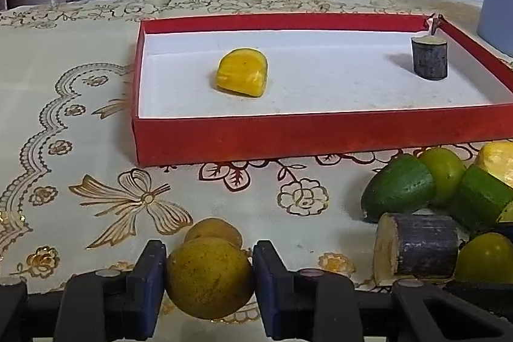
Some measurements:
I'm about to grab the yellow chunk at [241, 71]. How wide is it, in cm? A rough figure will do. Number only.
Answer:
4
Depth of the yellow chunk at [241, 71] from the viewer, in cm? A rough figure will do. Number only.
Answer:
35
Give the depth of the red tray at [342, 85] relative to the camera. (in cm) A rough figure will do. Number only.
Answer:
37
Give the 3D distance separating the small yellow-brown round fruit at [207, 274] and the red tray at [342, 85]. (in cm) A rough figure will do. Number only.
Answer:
28
